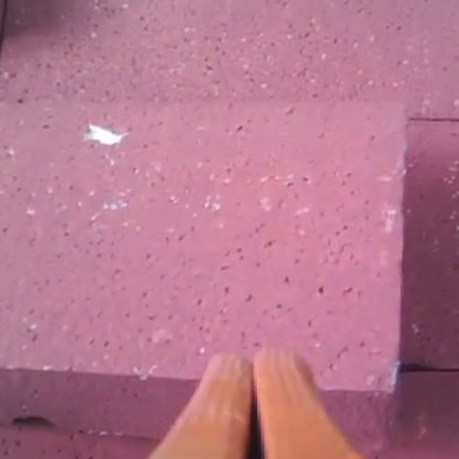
the brick seen at column 167, row 7 left/right of gripper: left
the brick seen at column 167, row 7 vertical misalignment, end effector frame (centimeters; use signs: + is down): -5.2
the propped dark-red paver seen at column 43, row 260 from gripper fingertips (centimeters): 13.1
end effector approach distance the brick seen at column 167, row 7 (centimeters): 25.0
